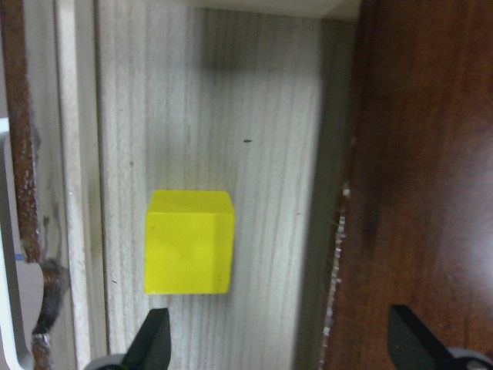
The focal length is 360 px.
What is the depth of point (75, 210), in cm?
19.2
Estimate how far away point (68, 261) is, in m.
0.198
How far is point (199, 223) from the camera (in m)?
0.196
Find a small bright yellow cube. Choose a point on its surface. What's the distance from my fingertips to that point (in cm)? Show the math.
Where the fingertips would meet: at (276, 314), depth ≈ 16.0 cm
Small bright yellow cube: at (189, 223), depth ≈ 19.5 cm
Forward = object depth - fingertip depth = 19.5 - 16.0 = 3.5 cm
Right of the fingertips ≈ -4.5 cm
Down from the fingertips ≈ -3.7 cm
Total distance = √(forward² + right² + down²) = √(3.5² + (-4.5)² + (-3.7)²) = 6.8 cm
